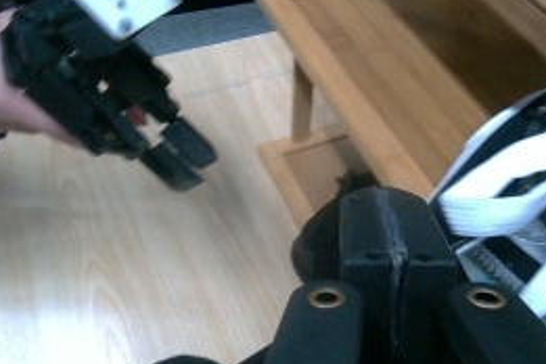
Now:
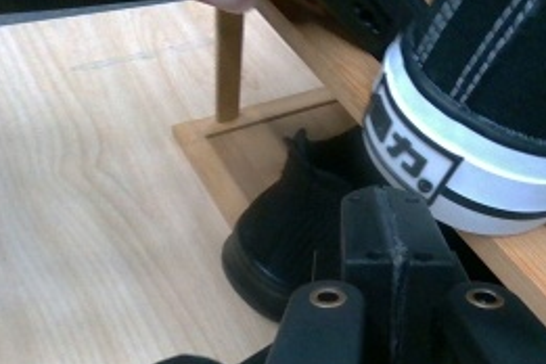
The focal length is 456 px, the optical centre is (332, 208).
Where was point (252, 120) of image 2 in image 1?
[319, 140]
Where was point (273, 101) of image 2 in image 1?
[337, 124]
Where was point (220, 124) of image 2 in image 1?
[294, 144]
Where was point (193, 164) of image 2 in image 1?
[272, 177]
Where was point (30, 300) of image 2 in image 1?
[158, 275]
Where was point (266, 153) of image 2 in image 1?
[330, 170]
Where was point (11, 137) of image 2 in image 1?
hidden
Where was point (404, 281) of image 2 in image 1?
on the gripper
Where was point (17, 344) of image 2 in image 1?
[151, 304]
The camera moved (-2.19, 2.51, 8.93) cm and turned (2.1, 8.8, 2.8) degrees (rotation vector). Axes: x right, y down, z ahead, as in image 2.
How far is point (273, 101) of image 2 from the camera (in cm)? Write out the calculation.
In image 1: (337, 124)
Lens distortion: small
Corrected for the turn = (337, 124) rotated by (-2.1, -8.8, -2.8) degrees = (263, 142)
Shift in y = 142 - 101 = 41 px
Pixels from centre = 142 - 208 = -66 px
Depth = (focal length * move down - pixels from centre * move ahead) / shift = (456 * 2.51 - (-66) * 8.93) / 41 = (1144.56 - (-589.38)) / 41 = 1733.94 / 41 = 42.3 cm
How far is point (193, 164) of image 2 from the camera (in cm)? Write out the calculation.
In image 1: (272, 177)
Lens distortion: small
Corrected for the turn = (272, 177) rotated by (-2.1, -8.8, -2.8) degrees = (198, 198)
Shift in y = 198 - 164 = 34 px
Pixels from centre = 198 - 208 = -10 px
Depth = (focal length * move down - pixels from centre * move ahead) / shift = (456 * 2.51 - (-10) * 8.93) / 34 = (1144.56 - (-89.3)) / 34 = 1233.86 / 34 = 36.3 cm
